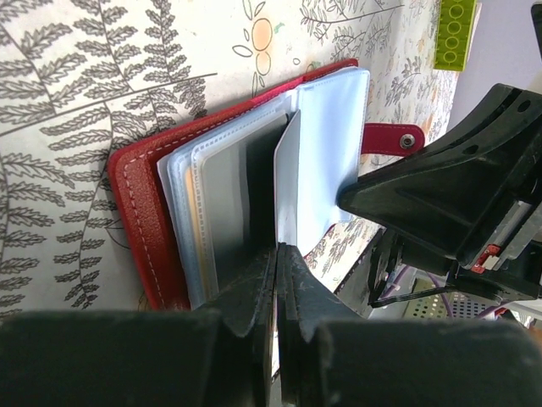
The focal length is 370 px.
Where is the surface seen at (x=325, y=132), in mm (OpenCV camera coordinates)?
(28, -36, 183)

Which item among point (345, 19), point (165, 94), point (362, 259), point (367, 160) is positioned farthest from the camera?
point (362, 259)

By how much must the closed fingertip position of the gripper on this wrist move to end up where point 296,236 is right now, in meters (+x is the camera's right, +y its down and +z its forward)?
(0.010, -0.003, 0.041)

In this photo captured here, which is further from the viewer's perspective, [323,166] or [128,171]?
[323,166]

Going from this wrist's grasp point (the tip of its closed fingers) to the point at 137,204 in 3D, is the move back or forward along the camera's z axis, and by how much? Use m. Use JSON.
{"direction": "back", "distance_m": 0.051}

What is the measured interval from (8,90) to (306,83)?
0.116 meters

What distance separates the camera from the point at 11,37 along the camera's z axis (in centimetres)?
7.0

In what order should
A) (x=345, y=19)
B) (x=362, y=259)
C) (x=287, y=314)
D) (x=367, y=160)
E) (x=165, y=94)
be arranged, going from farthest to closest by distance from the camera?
(x=362, y=259) → (x=367, y=160) → (x=345, y=19) → (x=165, y=94) → (x=287, y=314)

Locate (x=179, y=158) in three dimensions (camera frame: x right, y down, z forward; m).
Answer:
(-0.024, -0.012, 0.097)

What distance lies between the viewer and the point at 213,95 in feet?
0.393

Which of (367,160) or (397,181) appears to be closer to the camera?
(397,181)

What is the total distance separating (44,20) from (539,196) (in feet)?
0.735

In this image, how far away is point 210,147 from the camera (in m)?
0.107

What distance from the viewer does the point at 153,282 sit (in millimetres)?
110

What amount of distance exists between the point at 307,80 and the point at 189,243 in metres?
0.098

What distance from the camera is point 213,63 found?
0.115 metres

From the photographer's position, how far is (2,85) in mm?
70

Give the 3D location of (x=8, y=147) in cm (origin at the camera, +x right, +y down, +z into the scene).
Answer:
(-5.2, -1.1, 7.4)

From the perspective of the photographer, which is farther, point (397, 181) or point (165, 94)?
point (397, 181)

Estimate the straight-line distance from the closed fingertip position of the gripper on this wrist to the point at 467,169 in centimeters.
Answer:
12.5

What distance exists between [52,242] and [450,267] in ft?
1.312

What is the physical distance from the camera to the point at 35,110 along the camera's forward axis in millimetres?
76

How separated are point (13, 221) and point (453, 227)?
0.215 metres

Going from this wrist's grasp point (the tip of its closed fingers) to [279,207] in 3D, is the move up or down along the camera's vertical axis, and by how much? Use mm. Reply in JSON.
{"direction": "up", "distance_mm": 19}

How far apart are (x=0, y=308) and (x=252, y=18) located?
11.1cm

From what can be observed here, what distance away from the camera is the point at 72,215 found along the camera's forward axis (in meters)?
0.089

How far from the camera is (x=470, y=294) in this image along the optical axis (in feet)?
1.233
